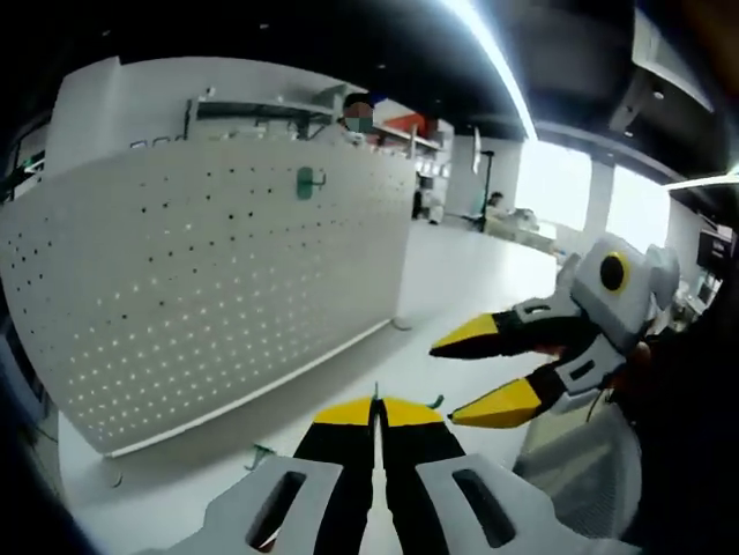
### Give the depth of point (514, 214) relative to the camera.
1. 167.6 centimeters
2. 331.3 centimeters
2

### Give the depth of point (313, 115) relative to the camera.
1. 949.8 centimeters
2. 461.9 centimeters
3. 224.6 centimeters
3

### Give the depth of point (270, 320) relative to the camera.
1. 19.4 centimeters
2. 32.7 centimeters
2

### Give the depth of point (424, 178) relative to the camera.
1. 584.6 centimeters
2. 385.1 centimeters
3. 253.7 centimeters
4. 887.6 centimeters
2

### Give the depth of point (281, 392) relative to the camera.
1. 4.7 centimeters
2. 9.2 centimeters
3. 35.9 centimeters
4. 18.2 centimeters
3

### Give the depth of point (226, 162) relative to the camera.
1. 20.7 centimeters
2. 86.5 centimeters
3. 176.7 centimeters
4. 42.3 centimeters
1

